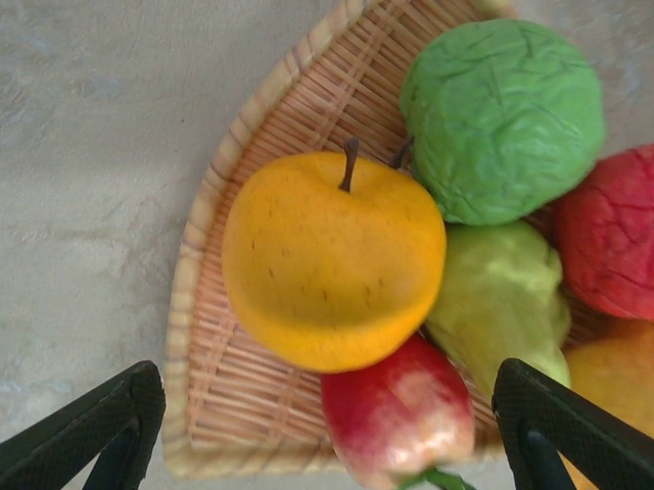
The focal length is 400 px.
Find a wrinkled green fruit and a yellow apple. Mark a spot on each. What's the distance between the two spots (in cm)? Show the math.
Wrinkled green fruit: pixel (501, 116), depth: about 11.4 cm
Yellow apple: pixel (332, 260), depth: about 11.0 cm
Offset in the image plane: about 6.4 cm
Depth offset = 11.4 - 11.0 = 0.4 cm
Distance = sqrt(offset in the image plane^2 + depth offset^2) = sqrt(6.4^2 + 0.4^2) = 6.4 cm
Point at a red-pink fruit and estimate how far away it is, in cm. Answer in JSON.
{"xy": [404, 413], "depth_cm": 14.4}
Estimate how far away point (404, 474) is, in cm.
14.1
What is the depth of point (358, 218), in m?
0.114
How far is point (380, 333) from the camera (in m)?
0.120
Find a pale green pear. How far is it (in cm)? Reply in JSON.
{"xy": [501, 296], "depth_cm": 14.0}
